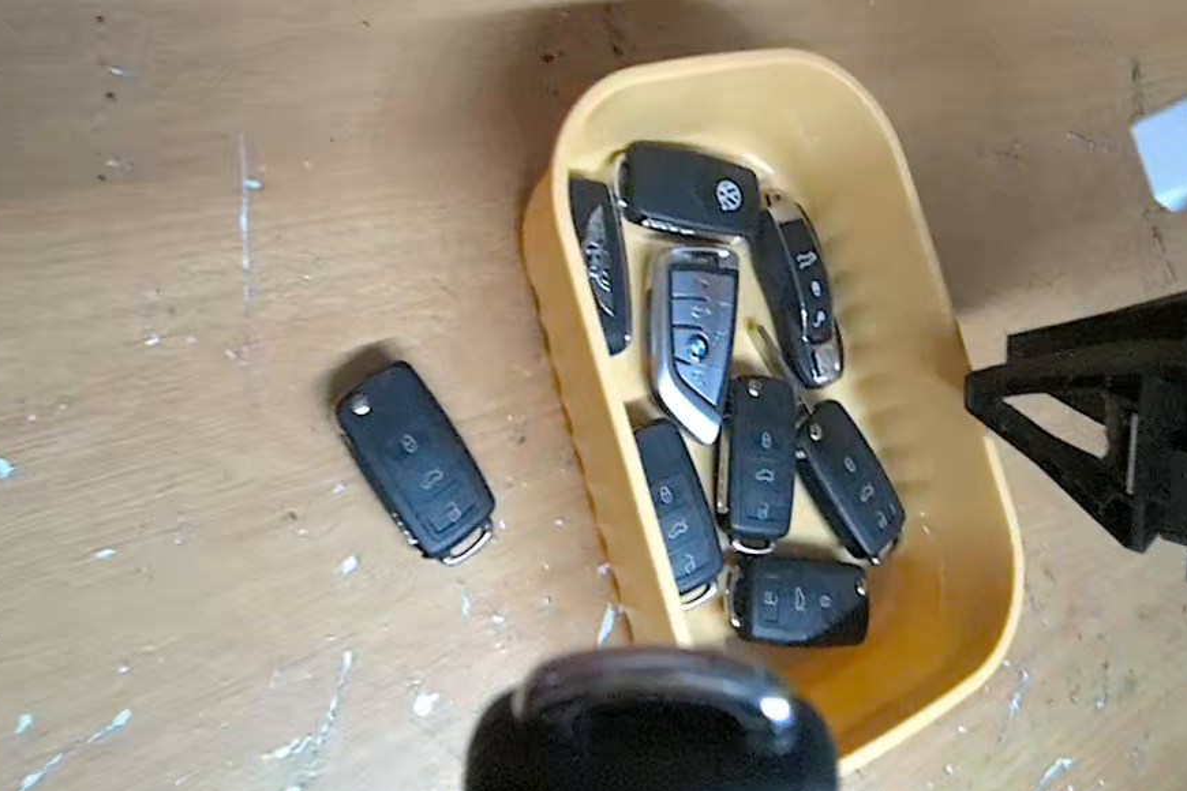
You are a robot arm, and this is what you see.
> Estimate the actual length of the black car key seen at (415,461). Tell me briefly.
69 millimetres or so.
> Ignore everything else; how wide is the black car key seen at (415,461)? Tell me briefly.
34 millimetres
